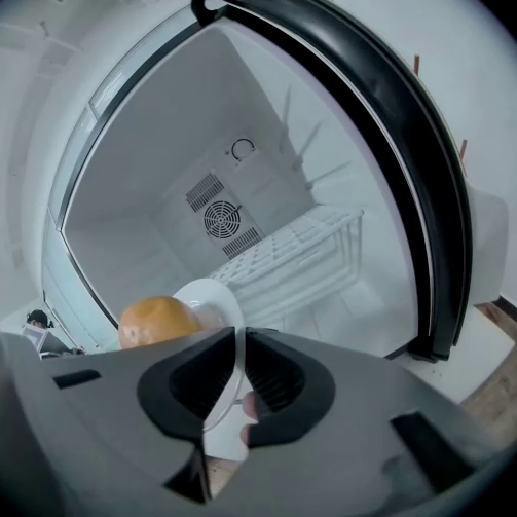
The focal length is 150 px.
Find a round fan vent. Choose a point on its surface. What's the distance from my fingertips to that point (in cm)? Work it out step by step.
Where the fingertips would meet: pixel (228, 323), depth ~ 10.7 cm
Round fan vent: pixel (222, 214), depth ~ 31.8 cm
Ahead = object depth - fingertip depth = 31.8 - 10.7 = 21.1 cm
Right of the fingertips ~ -2.5 cm
Down from the fingertips ~ -12.9 cm
Total distance = sqrt(ahead**2 + right**2 + down**2) = sqrt(21.1**2 + (-2.5)**2 + (-12.9)**2) = 24.9 cm
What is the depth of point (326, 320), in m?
0.238
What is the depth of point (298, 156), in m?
0.191
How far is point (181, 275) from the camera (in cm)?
37.9
